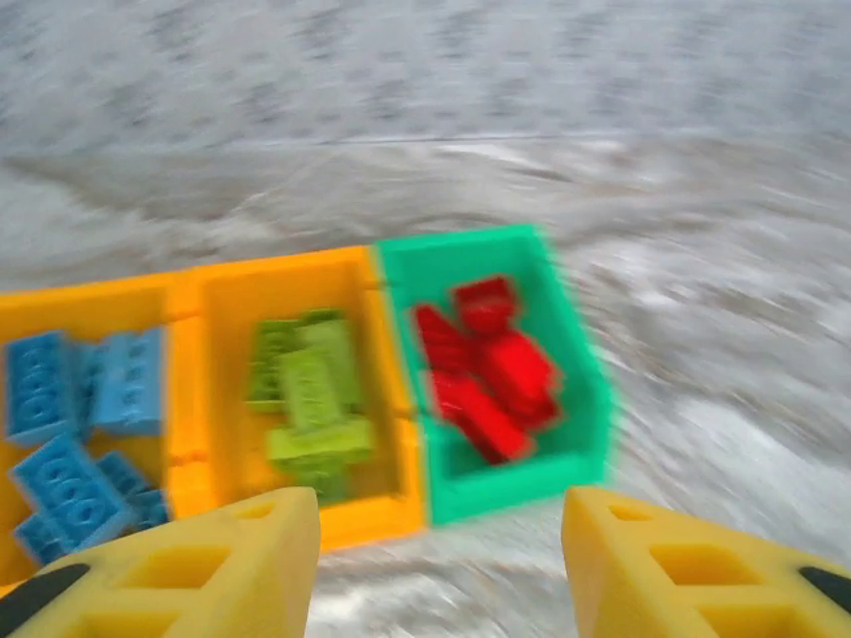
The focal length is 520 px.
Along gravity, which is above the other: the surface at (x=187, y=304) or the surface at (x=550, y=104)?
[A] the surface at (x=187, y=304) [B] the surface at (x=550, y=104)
A
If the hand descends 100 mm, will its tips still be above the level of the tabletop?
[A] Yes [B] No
A
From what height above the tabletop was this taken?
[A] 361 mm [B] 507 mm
A
